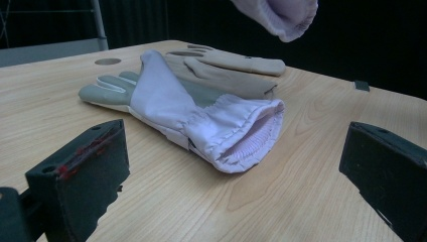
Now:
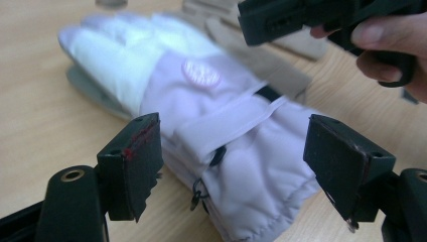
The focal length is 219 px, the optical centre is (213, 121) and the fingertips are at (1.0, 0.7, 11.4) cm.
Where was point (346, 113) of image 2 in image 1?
[311, 101]
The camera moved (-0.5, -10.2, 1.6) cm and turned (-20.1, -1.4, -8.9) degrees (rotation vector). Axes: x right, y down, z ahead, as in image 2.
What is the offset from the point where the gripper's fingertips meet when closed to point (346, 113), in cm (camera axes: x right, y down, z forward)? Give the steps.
Match in image 1: (311, 101)
Lens distortion: small
With the camera's turn undone = (311, 101) rotated by (20.1, 1.4, 8.9) degrees = (335, 35)
Shift in y = 35 - 113 = -78 px
Pixels from centre = 35 - 121 = -86 px
Depth = (focal length * move down - pixels from centre * move ahead) / shift = (219 * (-10.2) - (-86) * 1.6) / (-78) = (-2233.8 - (-137.6)) / (-78) = -2096.2 / (-78) = 26.9 cm
Right of the camera = (x - centre x) * depth / focal length = (346 - 213) * 26.9 / 219 = 16.3 cm
Down from the camera = (y - centre y) * depth / focal length = (113 - 121) * 26.9 / 219 = -1.0 cm
Offset = (right, down, depth) - fingertips = (16.3, -1.0, 26.9) - (1.0, 0.7, 11.4) = (15.3, -1.7, 15.5) cm
Would closing now pinch that exact spot? no
